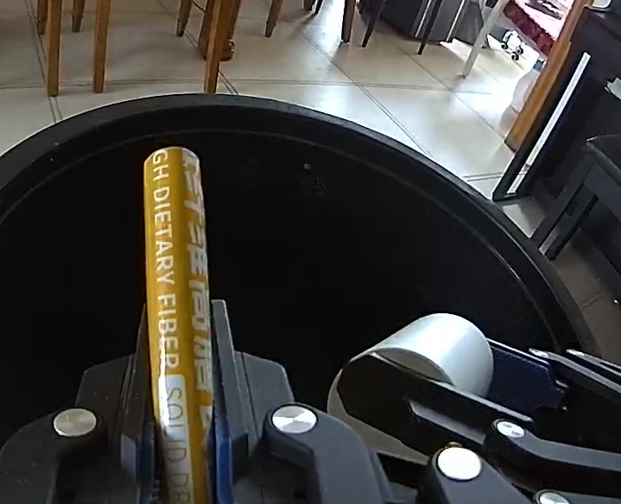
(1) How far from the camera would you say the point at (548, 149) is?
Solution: Its depth is about 72.2 in.
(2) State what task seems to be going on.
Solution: The gripper seems to be dropping items into a black container.
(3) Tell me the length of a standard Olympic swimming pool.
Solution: A standard Olympic swimming pool is 50 metres long.
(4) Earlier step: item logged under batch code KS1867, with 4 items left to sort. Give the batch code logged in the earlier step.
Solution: KS1867
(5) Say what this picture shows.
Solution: A black gripper holds a yellow printed packet upright over a round black container, with a white cylindrical object beside it and a tiled floor behind.
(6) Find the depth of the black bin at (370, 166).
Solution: The depth is 11.2 in.
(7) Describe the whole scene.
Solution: A yellow packet with white lettering is held between dark gripper fingers above a round black container, and a white cylindrical object sits at the right by more black gripper parts. Behind the container is a light tiled floor with wooden furniture legs and some dark furniture.
